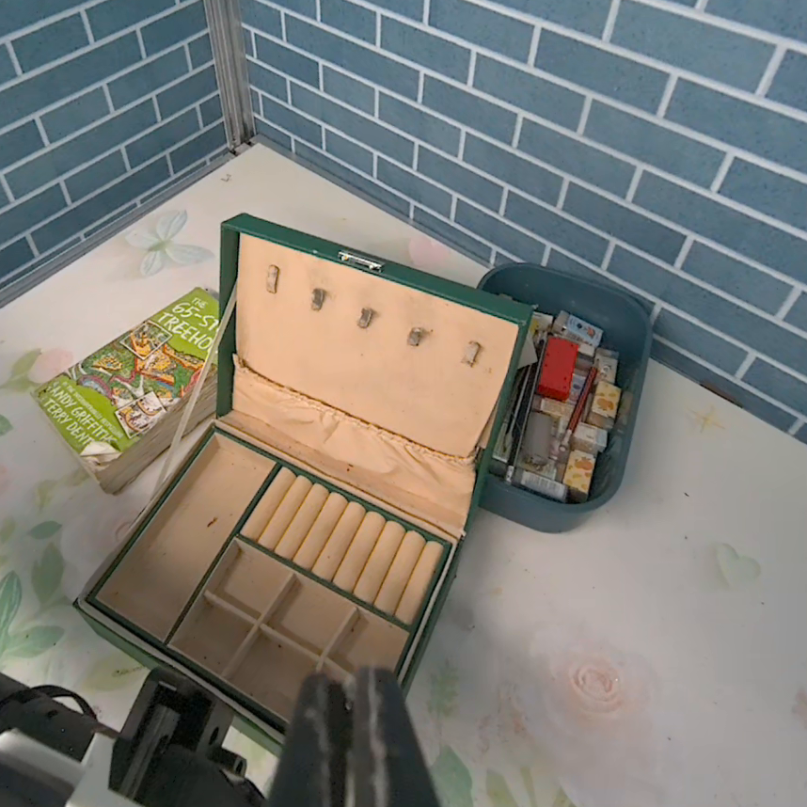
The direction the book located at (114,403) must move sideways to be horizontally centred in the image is right.
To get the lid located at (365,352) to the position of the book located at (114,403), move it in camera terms 23.0 cm left, 4.7 cm down and 10.4 cm forward.
